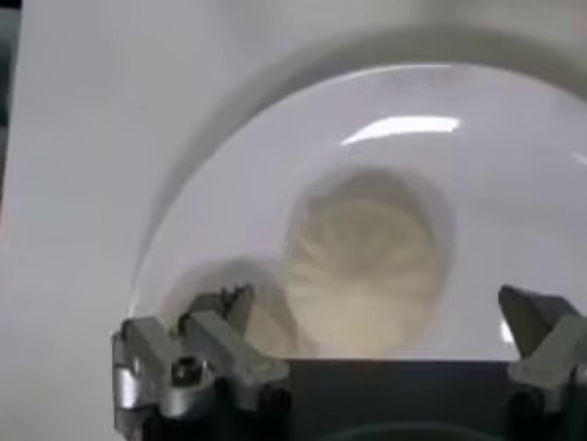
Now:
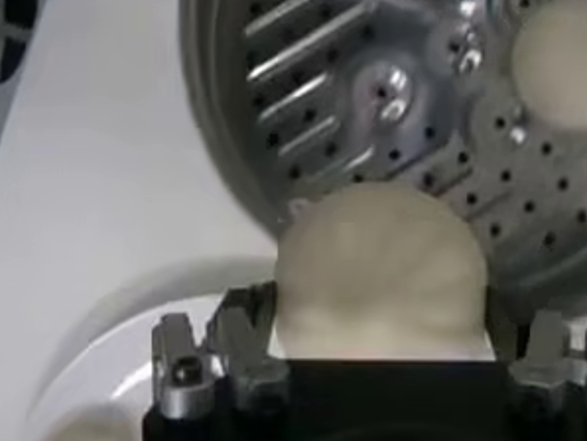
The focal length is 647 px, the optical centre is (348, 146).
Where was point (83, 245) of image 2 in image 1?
[162, 59]
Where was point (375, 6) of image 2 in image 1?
out of view
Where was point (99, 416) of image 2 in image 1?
[226, 280]
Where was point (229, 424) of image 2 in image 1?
on the gripper
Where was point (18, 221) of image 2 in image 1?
[73, 44]
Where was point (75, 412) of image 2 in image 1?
[193, 278]
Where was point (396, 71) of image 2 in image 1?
out of view
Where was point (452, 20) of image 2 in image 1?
out of view
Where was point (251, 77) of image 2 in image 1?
out of view
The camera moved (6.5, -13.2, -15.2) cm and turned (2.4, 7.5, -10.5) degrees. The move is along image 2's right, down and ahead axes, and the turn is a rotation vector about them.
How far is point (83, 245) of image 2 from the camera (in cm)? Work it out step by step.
In image 1: (162, 59)
Lens distortion: small
With the camera's turn undone = (162, 59) rotated by (-2.4, -7.5, 10.5) degrees = (86, 41)
Shift in y = 41 − 245 = -204 px
Pixels from centre = 41 − 146 = -105 px
Depth = (focal length × move down − pixels from centre × move ahead) ÷ shift = (647 × (-13.2) − (-105) × (-15.2)) ÷ (-204) = (-8540.4 − 1596) ÷ (-204) = -10136.4 ÷ (-204) = 49.7 cm
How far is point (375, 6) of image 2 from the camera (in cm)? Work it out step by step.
In image 1: out of view, so can't triangulate
Depth ≈ 37.7 cm
